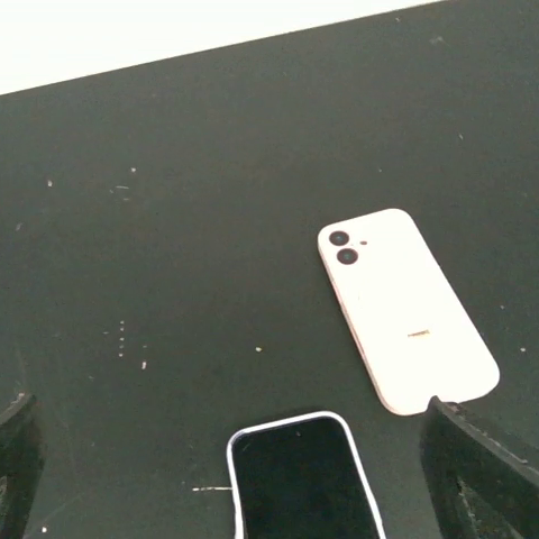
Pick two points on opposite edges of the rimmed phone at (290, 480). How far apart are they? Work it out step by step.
Physical span ≈ 7.7 cm
Opposite edges: (231, 487), (363, 473)
Span in the image = √((363 - 231)² + (487 - 473)²) = 133 px
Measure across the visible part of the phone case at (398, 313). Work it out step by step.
Physical span ≈ 8.0 cm
Opposite edges: (352, 334), (453, 290)
Span in the image = √((453 - 352)² + (334 - 290)²) = 110 px
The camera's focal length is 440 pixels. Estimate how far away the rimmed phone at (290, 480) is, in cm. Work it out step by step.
Depth = focal length × physical span / span in the image = 440 × 7.7 / 133 = 25.5 cm
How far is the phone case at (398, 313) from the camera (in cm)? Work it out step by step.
Depth = focal length × physical span / span in the image = 440 × 8.0 / 110 = 32.0 cm
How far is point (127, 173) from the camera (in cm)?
42.8
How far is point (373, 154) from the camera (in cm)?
40.0
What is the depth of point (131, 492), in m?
0.27
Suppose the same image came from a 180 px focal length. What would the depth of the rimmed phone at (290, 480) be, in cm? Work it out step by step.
Depth = focal length × physical span / span in the image = 180 × 7.7 / 133 = 10.4 cm
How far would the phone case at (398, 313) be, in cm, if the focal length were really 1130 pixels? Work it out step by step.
Depth = focal length × physical span / span in the image = 1130 × 8.0 / 110 = 82.2 cm
